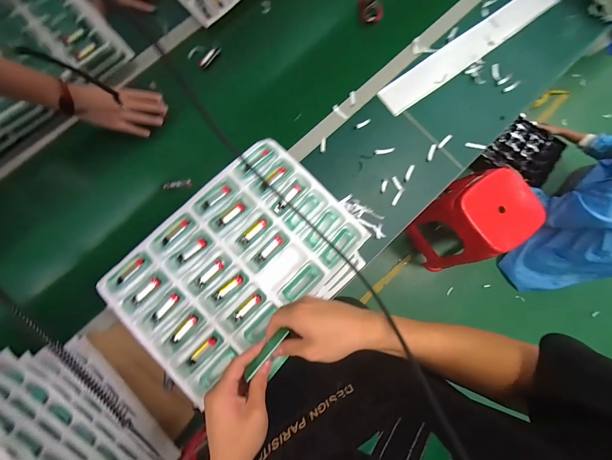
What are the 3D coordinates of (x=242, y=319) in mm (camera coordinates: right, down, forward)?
(-124, 174, 513)

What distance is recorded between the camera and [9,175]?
0.658m

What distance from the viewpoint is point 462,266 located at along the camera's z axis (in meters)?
1.386

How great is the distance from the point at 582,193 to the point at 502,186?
34.9cm

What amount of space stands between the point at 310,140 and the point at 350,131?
10.3 cm

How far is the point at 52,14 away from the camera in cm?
59.5

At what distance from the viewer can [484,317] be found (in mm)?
1370

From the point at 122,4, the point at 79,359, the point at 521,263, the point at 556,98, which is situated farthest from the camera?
the point at 556,98

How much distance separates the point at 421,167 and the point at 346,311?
49.4 cm

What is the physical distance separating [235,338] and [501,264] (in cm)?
145.7

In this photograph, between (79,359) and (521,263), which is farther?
(521,263)

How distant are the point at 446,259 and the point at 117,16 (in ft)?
4.667

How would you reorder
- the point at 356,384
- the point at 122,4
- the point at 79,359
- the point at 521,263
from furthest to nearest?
the point at 521,263 → the point at 122,4 → the point at 79,359 → the point at 356,384

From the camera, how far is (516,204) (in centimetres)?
95.9

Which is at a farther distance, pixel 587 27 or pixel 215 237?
pixel 587 27

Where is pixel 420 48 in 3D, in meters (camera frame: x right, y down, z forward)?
(0.299, -0.473, 0.686)

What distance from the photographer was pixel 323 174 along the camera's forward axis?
66.6 cm

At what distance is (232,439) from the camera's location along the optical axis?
27.4 cm

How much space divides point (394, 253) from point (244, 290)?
1003 millimetres

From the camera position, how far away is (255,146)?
57.2 cm

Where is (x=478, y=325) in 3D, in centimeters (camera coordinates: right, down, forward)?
(89.8, 49.8, 136.7)

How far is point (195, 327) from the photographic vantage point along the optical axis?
50.7 cm

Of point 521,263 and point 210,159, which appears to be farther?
point 521,263
